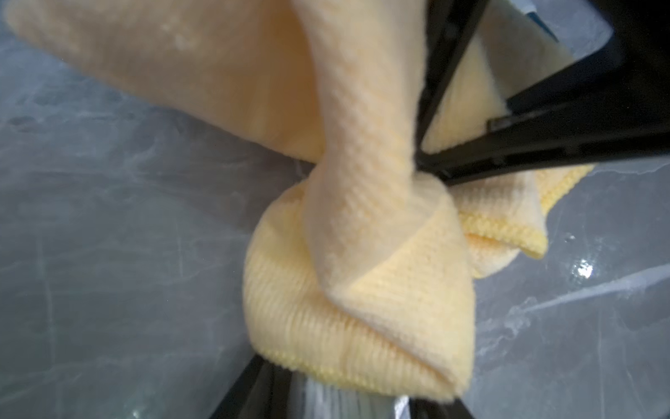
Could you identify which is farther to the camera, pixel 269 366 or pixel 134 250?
pixel 134 250

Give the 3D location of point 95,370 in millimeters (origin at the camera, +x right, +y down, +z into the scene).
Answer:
(-75, 47, 92)

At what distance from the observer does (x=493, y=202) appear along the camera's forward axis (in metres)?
0.082

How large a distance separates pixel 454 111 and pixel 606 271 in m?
0.124

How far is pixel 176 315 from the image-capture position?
0.325 feet

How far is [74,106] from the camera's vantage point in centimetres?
11.2

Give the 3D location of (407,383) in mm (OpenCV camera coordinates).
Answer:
(16, 36, 64)

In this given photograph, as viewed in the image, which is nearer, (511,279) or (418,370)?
(418,370)

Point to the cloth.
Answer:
[362,239]

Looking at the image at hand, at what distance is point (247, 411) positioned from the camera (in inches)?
2.63

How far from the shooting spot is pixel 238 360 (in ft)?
0.324

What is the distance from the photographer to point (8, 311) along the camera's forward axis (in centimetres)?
9.2

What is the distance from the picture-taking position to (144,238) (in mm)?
104

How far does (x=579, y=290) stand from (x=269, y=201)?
143 millimetres

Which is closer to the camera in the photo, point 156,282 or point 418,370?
point 418,370

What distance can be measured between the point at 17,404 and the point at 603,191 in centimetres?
24.9

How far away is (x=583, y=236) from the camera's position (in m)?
0.134

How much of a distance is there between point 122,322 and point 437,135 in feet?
0.378
